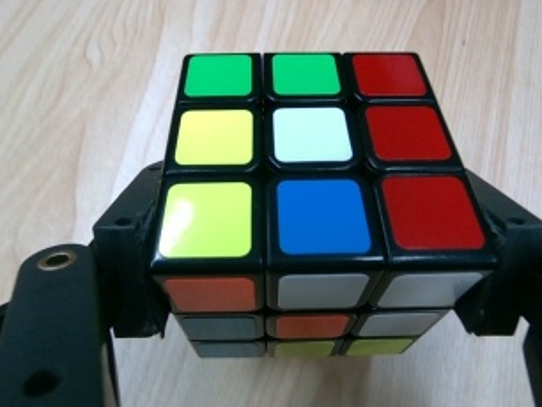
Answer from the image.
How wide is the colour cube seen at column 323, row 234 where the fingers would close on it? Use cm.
6.1 centimeters
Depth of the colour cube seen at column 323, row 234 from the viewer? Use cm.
7.0 centimeters
